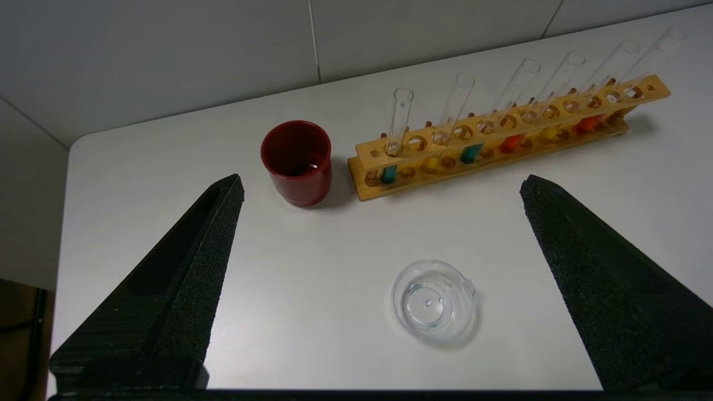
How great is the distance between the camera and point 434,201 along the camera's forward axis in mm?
488

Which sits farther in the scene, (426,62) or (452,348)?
(426,62)

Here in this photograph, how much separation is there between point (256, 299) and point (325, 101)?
12.34 inches

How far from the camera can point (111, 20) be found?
414mm

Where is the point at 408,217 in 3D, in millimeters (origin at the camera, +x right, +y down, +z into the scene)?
(73, 26, 478)

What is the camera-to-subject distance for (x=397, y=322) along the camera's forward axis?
0.421m

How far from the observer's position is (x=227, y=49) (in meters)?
0.490

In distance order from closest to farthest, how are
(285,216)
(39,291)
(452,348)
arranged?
1. (452,348)
2. (285,216)
3. (39,291)

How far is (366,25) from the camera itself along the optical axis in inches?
20.22

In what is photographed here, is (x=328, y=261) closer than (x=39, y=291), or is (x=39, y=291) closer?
(x=328, y=261)

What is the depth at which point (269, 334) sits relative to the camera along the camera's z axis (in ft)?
1.370

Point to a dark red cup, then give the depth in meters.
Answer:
(296,162), 0.496 meters

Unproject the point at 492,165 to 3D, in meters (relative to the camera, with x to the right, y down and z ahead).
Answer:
(0.195, -0.046, 0.502)

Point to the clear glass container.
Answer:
[434,301]

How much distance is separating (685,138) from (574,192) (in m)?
0.208

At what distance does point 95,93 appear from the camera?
0.492 meters

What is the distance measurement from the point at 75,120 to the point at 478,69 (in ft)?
2.053

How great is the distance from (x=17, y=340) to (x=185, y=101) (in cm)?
126.5

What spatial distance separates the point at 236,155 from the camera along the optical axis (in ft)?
1.724
